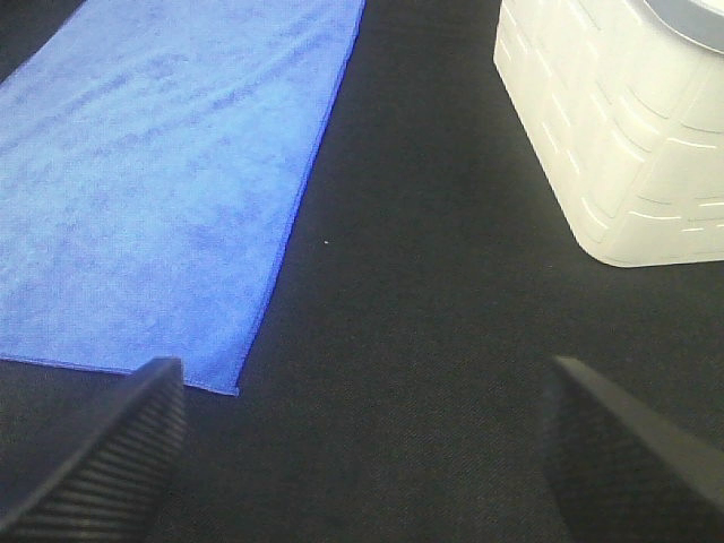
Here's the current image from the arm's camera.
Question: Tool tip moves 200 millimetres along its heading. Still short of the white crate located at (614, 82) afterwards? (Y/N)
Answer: Y.

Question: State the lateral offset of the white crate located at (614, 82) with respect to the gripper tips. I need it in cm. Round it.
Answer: 17 centimetres to the right.

